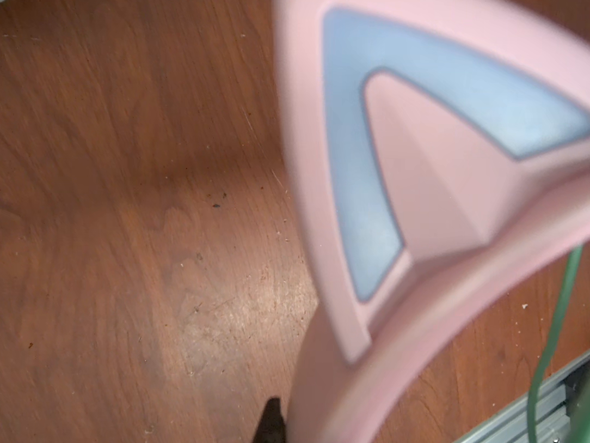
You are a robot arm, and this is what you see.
depth of the spot at (x=68, y=155)
No need to be exact. 0.21 metres.
Work out how far the spot at (x=204, y=229) is from the camera's viewpoint. No need to be exact. 0.25 metres.
What's the z-distance of the spot at (x=50, y=169) from the camera? No need to be exact. 0.21 metres.
Need depth of the spot at (x=120, y=57) from the camera. No need to be exact. 0.21 metres.
